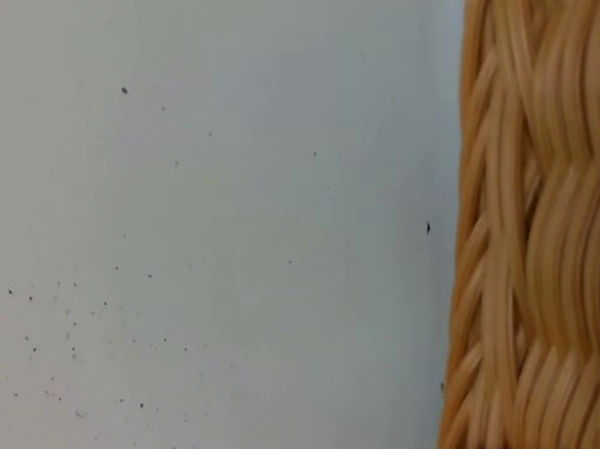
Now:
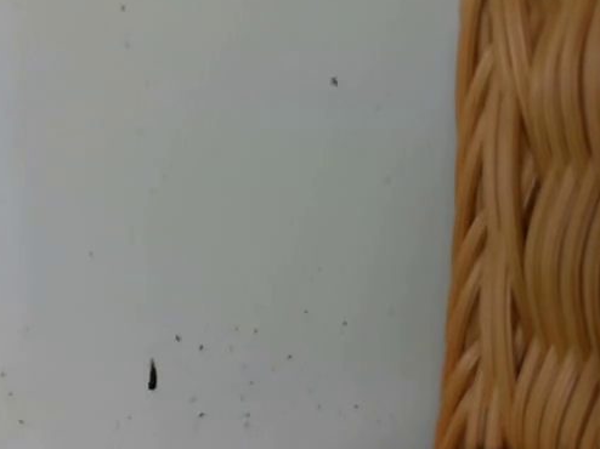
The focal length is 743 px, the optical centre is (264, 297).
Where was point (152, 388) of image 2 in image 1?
out of view
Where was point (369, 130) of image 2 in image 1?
[152, 126]
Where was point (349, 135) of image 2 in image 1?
[135, 131]
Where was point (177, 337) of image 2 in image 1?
[10, 291]
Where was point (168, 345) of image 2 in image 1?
[0, 295]
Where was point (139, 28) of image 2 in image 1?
out of view
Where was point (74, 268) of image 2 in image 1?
out of view
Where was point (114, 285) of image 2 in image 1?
out of view
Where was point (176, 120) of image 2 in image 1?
out of view
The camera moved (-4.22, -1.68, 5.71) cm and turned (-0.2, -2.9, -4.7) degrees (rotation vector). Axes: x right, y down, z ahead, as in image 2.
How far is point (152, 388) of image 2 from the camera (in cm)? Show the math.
In image 1: out of view, so can't triangulate
Depth by eye ≈ 15.3 cm
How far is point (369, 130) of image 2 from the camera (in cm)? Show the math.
In image 1: (152, 126)
Lens distortion: small
With the camera's turn undone = (152, 126) rotated by (0.2, 2.9, 4.7) degrees = (204, 117)
Parallax in x = 204 - 369 = -165 px
Pixels from centre = 204 - 264 = -60 px
Depth = (focal length × move right - pixels from centre × move ahead) / parallax = (743 × (-4.22) - (-60) × 5.71) / (-165) = (-3135.46 - (-342.6)) / (-165) = -2792.86 / (-165) = 16.9 cm
